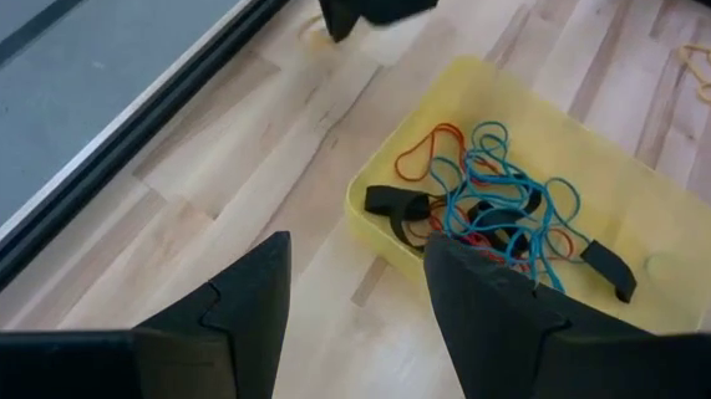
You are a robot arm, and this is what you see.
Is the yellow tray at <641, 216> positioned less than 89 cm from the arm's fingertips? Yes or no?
Yes
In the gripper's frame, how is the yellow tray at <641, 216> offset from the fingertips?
28.8 cm right, 10.6 cm down and 24.4 cm forward
